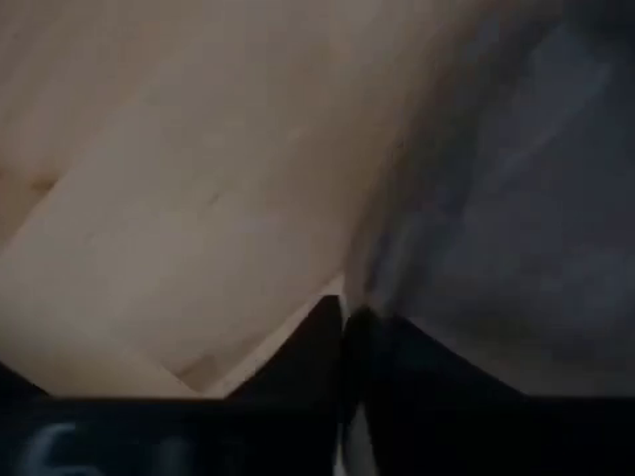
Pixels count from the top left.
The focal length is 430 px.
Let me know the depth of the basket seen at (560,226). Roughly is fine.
16 centimetres

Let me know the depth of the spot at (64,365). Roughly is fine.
17 centimetres

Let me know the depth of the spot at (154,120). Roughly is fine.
15 centimetres

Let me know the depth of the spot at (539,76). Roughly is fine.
14 centimetres

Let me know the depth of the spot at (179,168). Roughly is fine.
15 centimetres

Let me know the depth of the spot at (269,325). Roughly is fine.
18 centimetres

